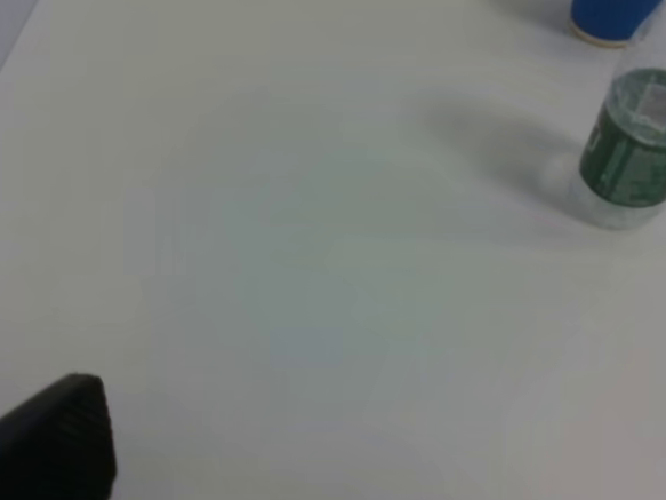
**Question:** Give a pixel on a bottle, and its distance along the optical axis in millimetres.
**Answer:** (x=640, y=148), 354 mm

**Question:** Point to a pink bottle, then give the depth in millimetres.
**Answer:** I can't answer that: there isn't a pink bottle in the photo.

**Question:** How much distance separates the camera from point (x=419, y=317)? I need it in millimetres.
**Answer:** Around 370 mm.

